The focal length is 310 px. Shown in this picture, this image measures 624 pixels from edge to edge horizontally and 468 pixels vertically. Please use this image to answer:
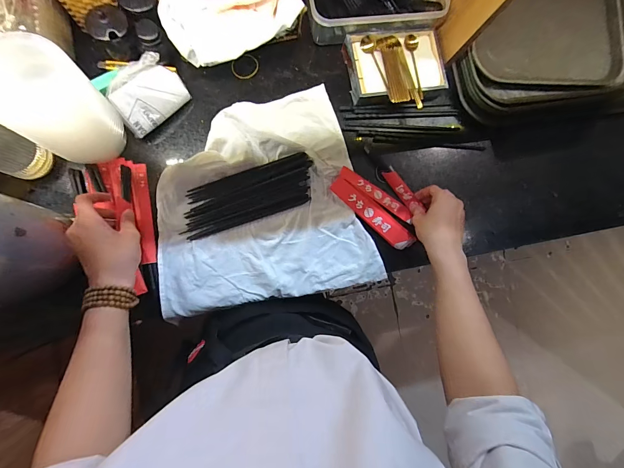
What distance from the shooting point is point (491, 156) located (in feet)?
2.069

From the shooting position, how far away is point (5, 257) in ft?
1.151

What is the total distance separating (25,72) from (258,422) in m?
0.473

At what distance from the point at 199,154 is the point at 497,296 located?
1.531m

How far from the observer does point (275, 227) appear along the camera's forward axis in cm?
54.9

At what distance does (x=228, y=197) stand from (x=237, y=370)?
0.991 feet

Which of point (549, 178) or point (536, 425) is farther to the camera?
point (549, 178)

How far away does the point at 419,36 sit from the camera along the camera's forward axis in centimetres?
59.9

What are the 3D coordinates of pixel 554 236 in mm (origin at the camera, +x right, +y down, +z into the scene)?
(485, 5, 621)

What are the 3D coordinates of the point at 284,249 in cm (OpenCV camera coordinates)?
(-4.9, 2.7, 54.8)

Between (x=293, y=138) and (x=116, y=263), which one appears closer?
(x=116, y=263)

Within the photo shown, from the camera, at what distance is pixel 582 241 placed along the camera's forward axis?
1.575 meters

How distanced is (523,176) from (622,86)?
0.979ft

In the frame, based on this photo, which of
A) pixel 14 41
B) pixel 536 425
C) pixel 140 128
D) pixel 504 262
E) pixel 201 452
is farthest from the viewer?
pixel 504 262

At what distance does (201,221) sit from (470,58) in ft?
1.898

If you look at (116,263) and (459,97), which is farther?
(459,97)

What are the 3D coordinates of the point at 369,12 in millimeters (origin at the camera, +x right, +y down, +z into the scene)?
(107, -413, 580)

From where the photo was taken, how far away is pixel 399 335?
1445 millimetres

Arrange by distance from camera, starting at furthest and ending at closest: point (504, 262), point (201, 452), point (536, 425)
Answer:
point (504, 262) → point (536, 425) → point (201, 452)

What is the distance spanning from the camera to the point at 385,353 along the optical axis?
143.9cm

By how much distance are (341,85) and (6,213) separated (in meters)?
0.537

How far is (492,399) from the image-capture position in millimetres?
346

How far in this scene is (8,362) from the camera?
63.8 cm
